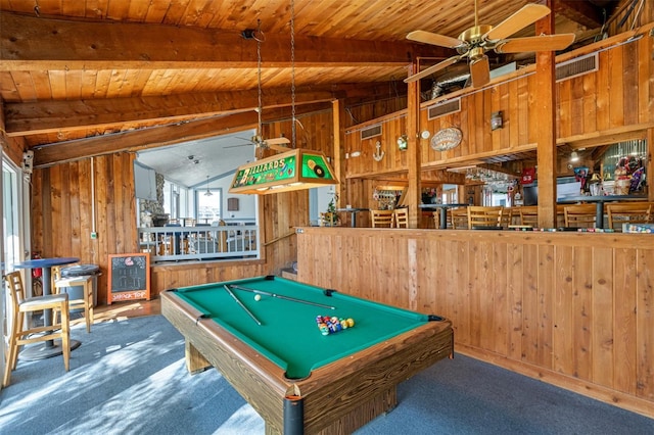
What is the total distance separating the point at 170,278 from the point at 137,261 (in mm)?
627

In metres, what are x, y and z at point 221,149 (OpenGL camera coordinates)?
(-3.16, 2.03, -9.84)

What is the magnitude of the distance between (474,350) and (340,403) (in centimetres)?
255

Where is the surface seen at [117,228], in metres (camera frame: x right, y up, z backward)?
(-3.72, -0.19, -5.82)

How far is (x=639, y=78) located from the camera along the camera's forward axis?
3.60 meters

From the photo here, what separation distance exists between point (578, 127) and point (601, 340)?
8.99ft

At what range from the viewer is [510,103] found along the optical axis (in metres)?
4.64

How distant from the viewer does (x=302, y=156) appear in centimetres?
290

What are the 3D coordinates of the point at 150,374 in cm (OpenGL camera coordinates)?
(-162, -144, -303)

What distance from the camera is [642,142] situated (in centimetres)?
578

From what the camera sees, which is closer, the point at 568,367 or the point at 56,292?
the point at 568,367

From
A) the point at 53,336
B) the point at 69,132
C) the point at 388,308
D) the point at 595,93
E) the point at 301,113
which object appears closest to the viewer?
the point at 388,308

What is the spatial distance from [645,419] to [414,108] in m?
4.07

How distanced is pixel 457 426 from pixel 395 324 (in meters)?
0.88

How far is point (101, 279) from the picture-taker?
5691 millimetres

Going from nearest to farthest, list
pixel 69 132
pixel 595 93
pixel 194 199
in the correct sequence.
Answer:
pixel 595 93
pixel 69 132
pixel 194 199

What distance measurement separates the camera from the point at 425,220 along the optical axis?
8.59 m

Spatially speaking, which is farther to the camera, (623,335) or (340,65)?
(340,65)

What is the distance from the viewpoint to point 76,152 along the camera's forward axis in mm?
5355

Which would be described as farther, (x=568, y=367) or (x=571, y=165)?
(x=571, y=165)

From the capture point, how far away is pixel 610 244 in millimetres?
2541

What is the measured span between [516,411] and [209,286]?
2782 mm

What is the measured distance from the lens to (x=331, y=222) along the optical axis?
581 centimetres
